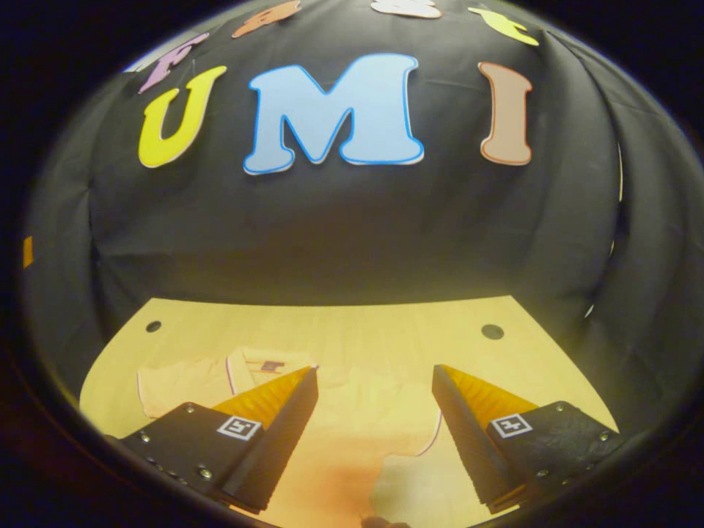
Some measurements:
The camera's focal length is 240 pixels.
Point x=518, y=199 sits 0.442 m from the camera.
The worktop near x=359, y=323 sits 0.514 m from the camera.
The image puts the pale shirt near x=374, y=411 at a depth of 0.294 m.
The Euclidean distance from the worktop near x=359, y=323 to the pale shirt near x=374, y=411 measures 0.243 m.
